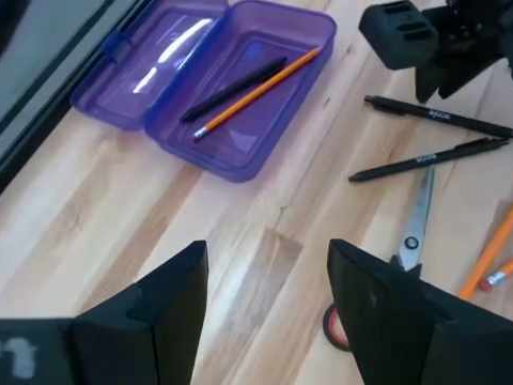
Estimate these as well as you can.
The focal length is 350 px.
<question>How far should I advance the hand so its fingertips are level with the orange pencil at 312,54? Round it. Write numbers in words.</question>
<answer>thirty-three centimetres</answer>
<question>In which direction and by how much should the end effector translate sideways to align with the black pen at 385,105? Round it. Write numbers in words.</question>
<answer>right fourteen centimetres</answer>
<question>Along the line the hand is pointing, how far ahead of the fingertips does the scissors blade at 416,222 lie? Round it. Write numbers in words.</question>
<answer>eighteen centimetres</answer>
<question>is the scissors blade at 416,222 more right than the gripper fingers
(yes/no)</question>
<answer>yes</answer>
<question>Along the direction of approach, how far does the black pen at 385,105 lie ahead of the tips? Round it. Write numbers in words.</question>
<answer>twenty-seven centimetres</answer>
